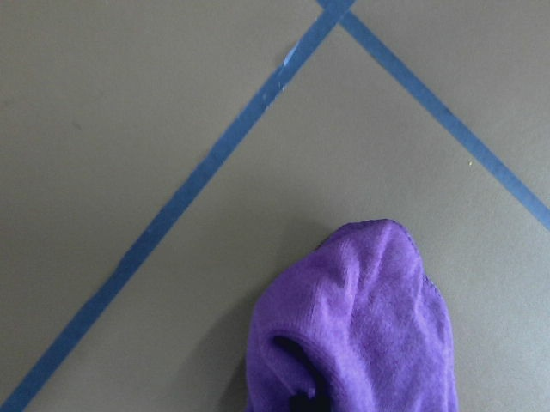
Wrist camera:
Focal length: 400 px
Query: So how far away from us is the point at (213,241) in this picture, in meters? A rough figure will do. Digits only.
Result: 0.22
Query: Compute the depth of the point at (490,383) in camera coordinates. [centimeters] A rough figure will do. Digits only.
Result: 26
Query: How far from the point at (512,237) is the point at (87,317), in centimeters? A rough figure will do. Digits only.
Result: 26
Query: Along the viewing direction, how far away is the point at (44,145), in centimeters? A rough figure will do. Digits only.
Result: 20
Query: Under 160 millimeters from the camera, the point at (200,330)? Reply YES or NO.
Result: NO
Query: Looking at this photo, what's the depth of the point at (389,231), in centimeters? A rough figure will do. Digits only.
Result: 21
